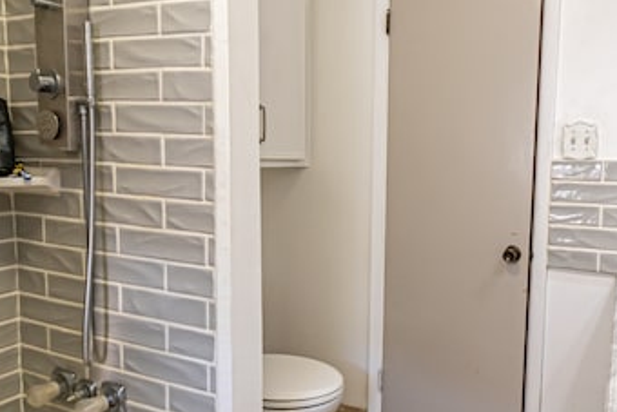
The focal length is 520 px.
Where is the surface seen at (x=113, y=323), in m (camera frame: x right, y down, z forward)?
(-0.50, 0.32, 1.51)

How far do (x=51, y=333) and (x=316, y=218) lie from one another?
3.50 ft

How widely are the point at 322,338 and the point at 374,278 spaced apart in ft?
1.36

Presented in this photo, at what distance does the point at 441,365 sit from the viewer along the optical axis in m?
2.02

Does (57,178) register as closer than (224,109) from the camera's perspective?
No

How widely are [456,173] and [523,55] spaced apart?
0.49 metres

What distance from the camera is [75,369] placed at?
5.24 feet

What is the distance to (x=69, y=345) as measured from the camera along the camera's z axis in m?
1.60

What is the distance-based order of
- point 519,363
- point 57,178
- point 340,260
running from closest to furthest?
1. point 57,178
2. point 519,363
3. point 340,260

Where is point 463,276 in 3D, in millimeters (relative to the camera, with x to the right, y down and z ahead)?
(613, 278, 1941)

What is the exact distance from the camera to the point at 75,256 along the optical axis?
1551 mm

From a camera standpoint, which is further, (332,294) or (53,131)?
(332,294)

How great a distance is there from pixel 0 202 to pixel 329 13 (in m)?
1.36

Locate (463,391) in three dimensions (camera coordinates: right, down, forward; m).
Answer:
(0.62, 0.74, 1.98)

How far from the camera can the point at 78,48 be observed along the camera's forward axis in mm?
1430

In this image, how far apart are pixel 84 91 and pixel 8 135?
0.27 meters

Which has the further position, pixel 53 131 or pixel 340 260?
pixel 340 260

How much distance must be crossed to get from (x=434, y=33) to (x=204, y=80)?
1040 millimetres

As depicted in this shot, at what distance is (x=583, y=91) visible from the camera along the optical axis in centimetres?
165

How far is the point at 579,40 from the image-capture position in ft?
5.39

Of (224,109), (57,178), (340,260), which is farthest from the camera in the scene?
(340,260)

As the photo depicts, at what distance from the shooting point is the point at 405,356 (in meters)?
2.12

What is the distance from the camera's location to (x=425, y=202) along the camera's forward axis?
2.01m
